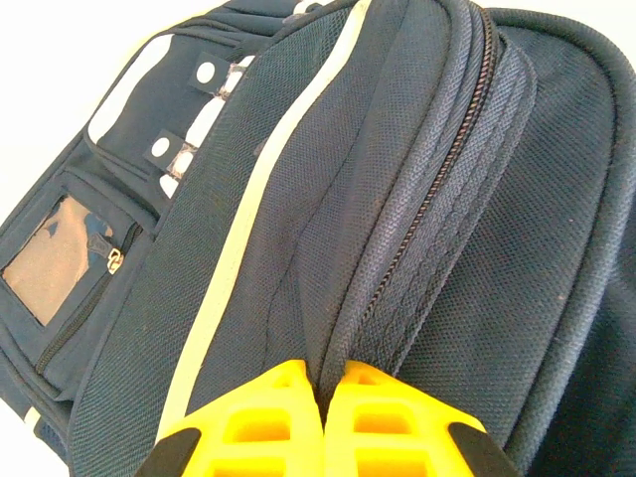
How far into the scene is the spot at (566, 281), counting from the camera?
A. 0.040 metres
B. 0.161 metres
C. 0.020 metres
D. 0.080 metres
D

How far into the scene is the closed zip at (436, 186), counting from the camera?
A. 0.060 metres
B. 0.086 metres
B

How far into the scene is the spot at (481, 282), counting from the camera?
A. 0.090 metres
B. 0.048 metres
A

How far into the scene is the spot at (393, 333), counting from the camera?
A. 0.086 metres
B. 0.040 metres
A

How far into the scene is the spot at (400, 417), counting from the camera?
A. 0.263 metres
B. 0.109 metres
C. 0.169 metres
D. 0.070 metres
D

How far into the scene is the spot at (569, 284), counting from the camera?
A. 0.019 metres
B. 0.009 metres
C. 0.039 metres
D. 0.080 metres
D

